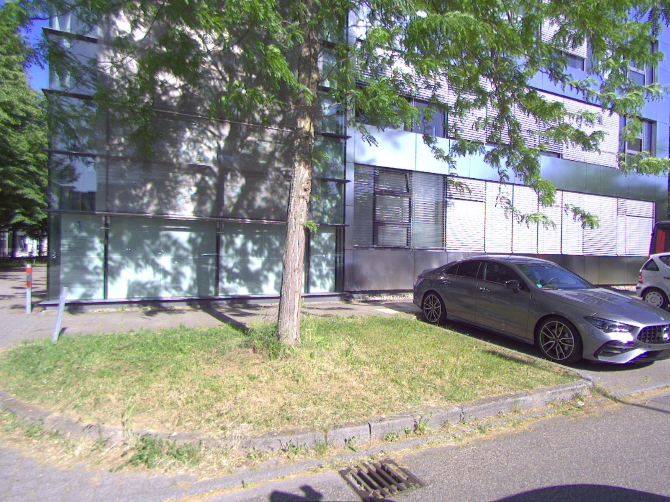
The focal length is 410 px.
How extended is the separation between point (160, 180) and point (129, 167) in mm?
609

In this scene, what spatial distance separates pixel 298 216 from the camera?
5.16m

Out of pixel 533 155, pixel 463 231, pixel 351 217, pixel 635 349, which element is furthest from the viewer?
pixel 463 231

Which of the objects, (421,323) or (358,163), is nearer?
(421,323)

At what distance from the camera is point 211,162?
8.86 metres

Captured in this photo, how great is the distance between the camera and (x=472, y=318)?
7.37 m

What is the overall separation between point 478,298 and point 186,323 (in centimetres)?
502

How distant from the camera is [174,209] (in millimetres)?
8581

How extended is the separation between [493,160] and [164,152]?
6618 mm

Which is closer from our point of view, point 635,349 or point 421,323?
point 635,349

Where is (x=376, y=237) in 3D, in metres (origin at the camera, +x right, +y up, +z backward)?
(1.20, 0.37, -11.94)

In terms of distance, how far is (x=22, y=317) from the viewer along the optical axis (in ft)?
23.2

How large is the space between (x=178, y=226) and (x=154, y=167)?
1.25 m

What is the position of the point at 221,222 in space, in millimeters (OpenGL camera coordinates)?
(-2483, 600, -9004)

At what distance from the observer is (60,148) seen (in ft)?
25.4

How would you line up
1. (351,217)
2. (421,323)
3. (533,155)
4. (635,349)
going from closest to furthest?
(635,349), (421,323), (533,155), (351,217)

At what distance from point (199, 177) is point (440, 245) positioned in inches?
287

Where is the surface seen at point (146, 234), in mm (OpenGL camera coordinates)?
(-3907, 329, -8537)

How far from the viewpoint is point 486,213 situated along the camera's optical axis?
1347cm

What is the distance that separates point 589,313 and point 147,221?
8.07m

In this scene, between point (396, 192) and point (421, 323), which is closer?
point (421, 323)

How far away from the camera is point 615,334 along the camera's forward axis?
5272 mm

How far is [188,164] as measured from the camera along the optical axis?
28.5ft
